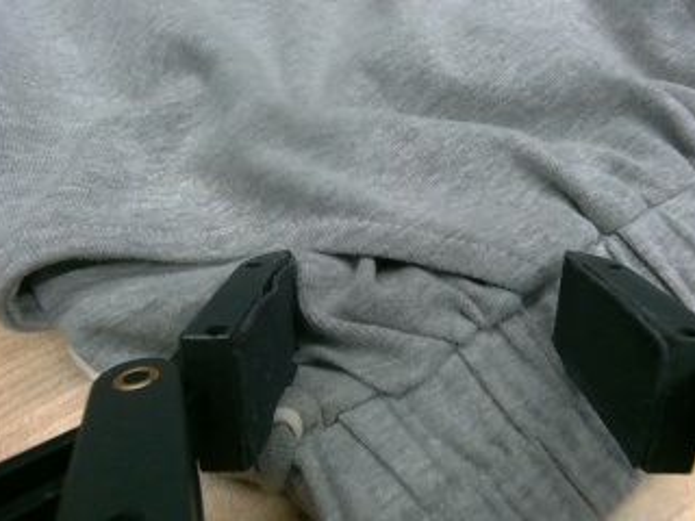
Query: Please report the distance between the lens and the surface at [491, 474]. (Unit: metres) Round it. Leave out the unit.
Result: 0.08
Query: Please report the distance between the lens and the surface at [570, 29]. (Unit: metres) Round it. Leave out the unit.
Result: 0.16
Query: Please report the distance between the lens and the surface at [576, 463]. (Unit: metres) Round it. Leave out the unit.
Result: 0.08
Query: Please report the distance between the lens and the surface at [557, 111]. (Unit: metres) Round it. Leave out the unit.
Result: 0.13
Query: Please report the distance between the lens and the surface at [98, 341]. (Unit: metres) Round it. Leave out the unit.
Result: 0.09
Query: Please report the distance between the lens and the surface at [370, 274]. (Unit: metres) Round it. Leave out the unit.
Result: 0.10
